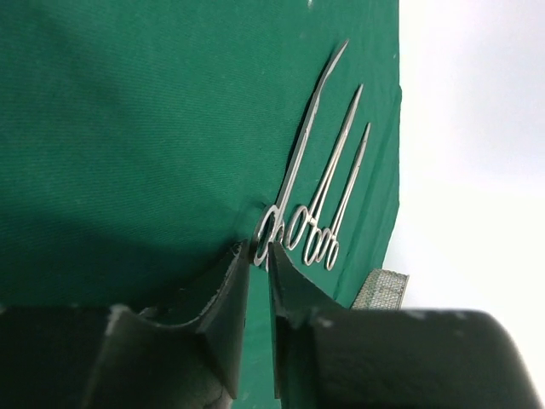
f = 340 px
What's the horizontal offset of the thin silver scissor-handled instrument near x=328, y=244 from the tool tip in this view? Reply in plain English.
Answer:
Close to 2.0 in right.
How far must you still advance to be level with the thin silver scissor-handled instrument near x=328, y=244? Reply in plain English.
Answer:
Roughly 2.8 in ahead of the tips.
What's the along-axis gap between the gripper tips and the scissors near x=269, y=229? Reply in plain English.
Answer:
Around 0.6 in to go.
